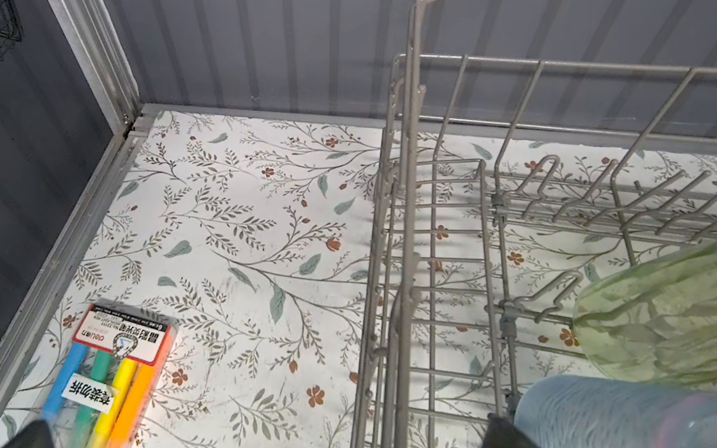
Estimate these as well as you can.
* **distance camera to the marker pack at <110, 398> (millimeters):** 350
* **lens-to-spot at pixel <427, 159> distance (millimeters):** 556
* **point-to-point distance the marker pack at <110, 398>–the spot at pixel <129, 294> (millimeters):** 108
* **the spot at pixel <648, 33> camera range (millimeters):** 515
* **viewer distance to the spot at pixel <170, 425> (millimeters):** 364
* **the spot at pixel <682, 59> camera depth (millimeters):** 539
